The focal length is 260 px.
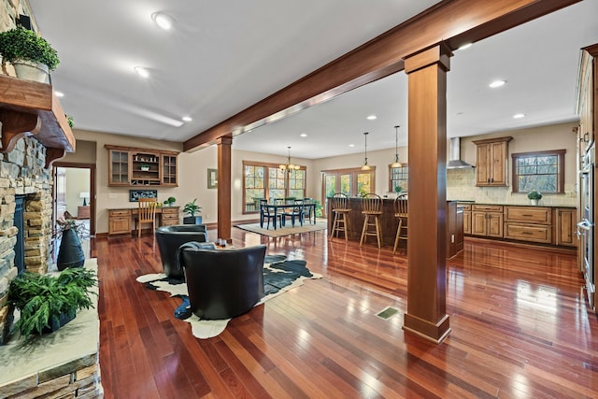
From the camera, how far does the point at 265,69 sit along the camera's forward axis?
126 inches

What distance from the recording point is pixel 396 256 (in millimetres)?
4848

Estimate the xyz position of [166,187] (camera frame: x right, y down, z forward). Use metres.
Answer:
(-3.99, -0.37, 7.79)

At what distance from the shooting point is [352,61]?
275cm

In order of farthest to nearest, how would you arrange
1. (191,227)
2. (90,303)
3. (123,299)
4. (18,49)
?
(191,227)
(123,299)
(90,303)
(18,49)

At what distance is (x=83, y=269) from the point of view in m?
2.03

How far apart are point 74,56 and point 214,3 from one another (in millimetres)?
2018

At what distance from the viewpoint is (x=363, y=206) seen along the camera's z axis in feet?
20.4

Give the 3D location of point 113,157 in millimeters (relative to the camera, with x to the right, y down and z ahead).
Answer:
(-4923, -1116, 6859)

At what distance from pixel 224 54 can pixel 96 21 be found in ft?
3.75

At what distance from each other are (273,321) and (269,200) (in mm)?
8352

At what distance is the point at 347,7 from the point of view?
6.91 feet

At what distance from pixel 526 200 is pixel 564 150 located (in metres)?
1.27

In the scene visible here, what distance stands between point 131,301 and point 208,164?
250 inches

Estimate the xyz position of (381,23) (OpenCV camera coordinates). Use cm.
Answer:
(74, -157, 230)

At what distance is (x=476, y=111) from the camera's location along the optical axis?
192 inches

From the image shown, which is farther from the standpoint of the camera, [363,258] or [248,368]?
[363,258]

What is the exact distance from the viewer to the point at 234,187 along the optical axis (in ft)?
31.7

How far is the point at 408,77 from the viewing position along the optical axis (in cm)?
230

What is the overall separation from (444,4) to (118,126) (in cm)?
676

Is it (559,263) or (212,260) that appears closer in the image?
(212,260)

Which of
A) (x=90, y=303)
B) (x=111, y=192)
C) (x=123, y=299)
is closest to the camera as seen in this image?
(x=90, y=303)

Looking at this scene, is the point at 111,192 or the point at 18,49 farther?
the point at 111,192
